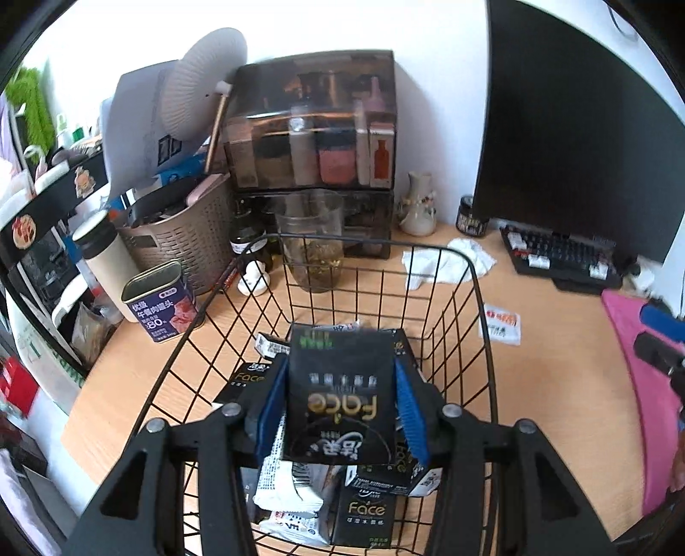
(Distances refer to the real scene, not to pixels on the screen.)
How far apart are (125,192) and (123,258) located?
0.307 feet

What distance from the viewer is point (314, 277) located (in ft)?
1.118

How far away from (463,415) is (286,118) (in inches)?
13.76

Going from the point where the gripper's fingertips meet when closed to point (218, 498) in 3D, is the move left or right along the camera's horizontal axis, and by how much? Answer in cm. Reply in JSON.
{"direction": "left", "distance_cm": 2.7}

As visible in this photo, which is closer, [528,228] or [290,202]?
[290,202]

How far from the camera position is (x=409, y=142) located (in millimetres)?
398

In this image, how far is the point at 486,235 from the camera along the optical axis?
1.481 ft

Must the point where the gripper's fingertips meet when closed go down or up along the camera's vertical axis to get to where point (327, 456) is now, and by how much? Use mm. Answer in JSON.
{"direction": "down", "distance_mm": 32}

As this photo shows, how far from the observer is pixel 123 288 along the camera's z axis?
0.860 feet

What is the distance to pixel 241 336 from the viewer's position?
12.27 inches

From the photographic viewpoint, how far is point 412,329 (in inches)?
12.08

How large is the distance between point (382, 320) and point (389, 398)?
8.75 inches

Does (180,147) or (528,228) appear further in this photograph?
(528,228)

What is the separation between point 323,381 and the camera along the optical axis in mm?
102

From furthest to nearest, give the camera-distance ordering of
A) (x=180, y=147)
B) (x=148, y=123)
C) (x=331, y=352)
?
(x=180, y=147), (x=148, y=123), (x=331, y=352)

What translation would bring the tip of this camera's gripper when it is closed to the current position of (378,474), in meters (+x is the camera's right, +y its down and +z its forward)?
(0.028, 0.096, 0.022)

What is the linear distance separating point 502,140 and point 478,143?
0.539ft

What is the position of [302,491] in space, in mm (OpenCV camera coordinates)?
(-24, 130, 133)

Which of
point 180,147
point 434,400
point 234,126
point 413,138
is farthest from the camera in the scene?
point 413,138

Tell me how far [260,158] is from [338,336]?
0.312 m

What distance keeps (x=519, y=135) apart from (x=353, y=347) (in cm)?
32.2

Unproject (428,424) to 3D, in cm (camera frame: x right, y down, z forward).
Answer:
(2.8, 4.1, 7.1)

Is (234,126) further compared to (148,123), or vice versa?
(234,126)

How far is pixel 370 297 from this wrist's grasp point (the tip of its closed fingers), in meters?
0.225

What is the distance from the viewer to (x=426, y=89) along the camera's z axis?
324 millimetres

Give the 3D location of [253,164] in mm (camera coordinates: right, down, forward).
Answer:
(-122, -180, 328)

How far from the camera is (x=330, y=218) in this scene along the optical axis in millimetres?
282
